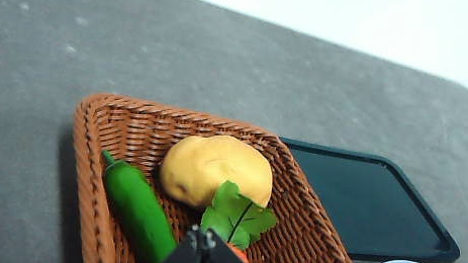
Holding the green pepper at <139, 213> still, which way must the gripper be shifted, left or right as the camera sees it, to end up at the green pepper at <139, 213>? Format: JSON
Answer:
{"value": "left"}
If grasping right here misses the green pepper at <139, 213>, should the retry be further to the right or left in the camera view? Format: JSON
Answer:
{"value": "left"}
